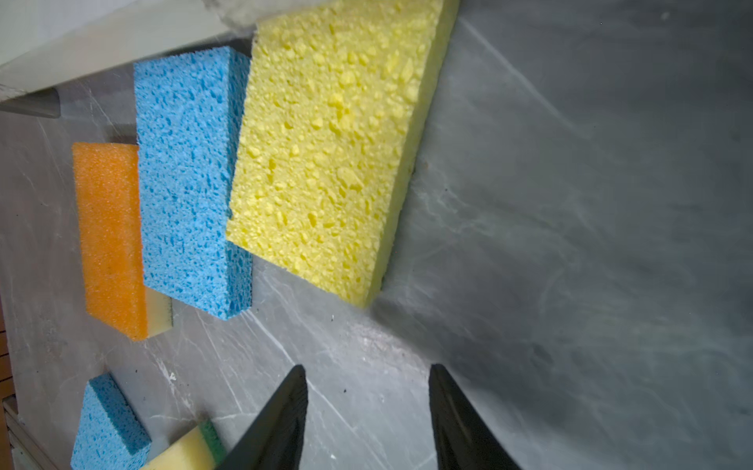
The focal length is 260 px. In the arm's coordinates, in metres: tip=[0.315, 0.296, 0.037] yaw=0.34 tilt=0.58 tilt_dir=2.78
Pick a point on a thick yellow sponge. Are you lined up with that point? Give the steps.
Thick yellow sponge: at (346, 64)
Going straight down, the gripper lands at: (388, 346)
Error right in the picture ≈ -0.009 m
Error up in the picture ≈ 0.105 m
Picture right, in the arm's axes = (cos(yaw), sin(yaw)) = (cos(0.34), sin(0.34)) = (0.943, 0.333)
Picture up, in the arm's axes = (-sin(yaw), cos(yaw)) = (-0.333, 0.943)
Move = error right × picture right + error up × picture up = -0.009 × (0.943, 0.333) + 0.105 × (-0.333, 0.943) = (-0.043, 0.096) m
New position = tip + move = (0.315, 0.296) + (-0.043, 0.096) = (0.272, 0.392) m
Length of the move = √((-0.043)² + 0.096²) = 0.105 m
Lined up (within 0.02 m)? 0.105 ≥ 0.02, so no
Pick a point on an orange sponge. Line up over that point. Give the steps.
Orange sponge: at (131, 307)
Going straight down, the gripper lands at: (388, 346)
Error right in the picture ≈ -0.163 m
Error up in the picture ≈ -0.003 m
Picture right, in the arm's axes = (cos(yaw), sin(yaw)) = (cos(0.34), sin(0.34)) = (0.943, 0.333)
Picture up, in the arm's axes = (-sin(yaw), cos(yaw)) = (-0.333, 0.943)
Move = error right × picture right + error up × picture up = -0.163 × (0.943, 0.333) + (-0.003) × (-0.333, 0.943) = (-0.153, -0.057) m
New position = tip + move = (0.315, 0.296) + (-0.153, -0.057) = (0.162, 0.239) m
Length of the move = √((-0.153)² + (-0.057)²) = 0.163 m
Lined up already (within 0.02 m)? 0.163 ≥ 0.02, so no
